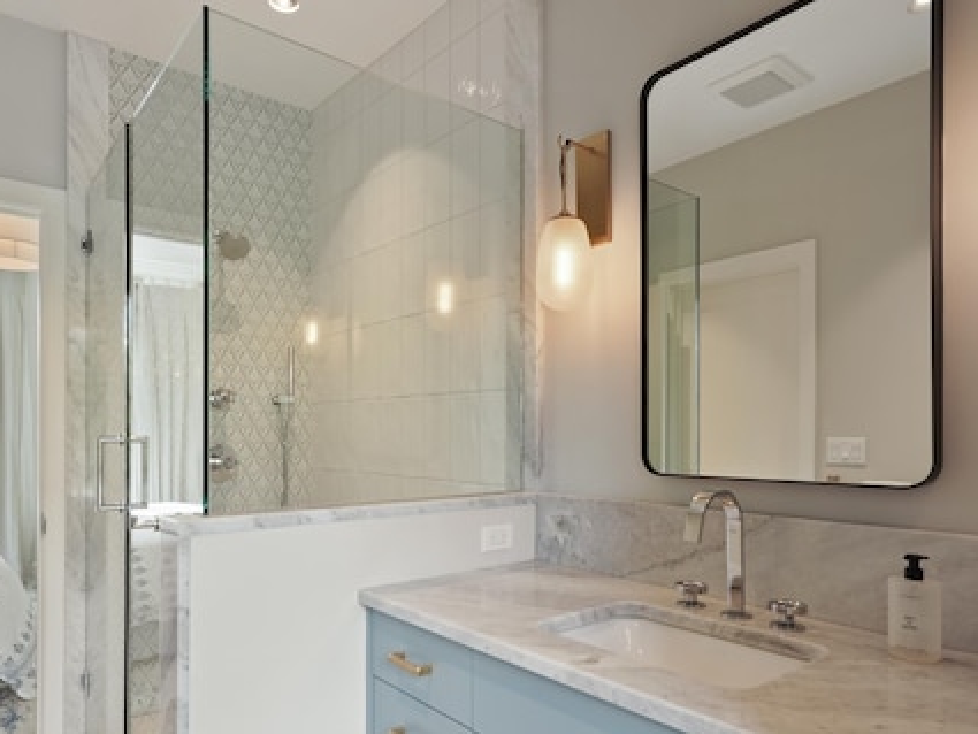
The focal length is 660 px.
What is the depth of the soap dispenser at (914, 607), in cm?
110.0
